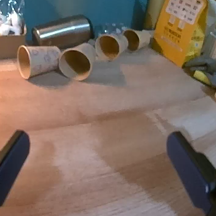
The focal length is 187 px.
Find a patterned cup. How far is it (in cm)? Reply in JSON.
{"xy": [37, 63], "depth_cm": 35.1}
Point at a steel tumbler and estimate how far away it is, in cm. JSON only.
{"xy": [62, 32], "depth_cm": 46.8}
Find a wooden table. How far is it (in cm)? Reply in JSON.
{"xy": [67, 130], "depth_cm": 28.9}
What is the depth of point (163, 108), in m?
0.369
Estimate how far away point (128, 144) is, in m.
0.284
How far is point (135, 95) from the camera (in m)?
0.394
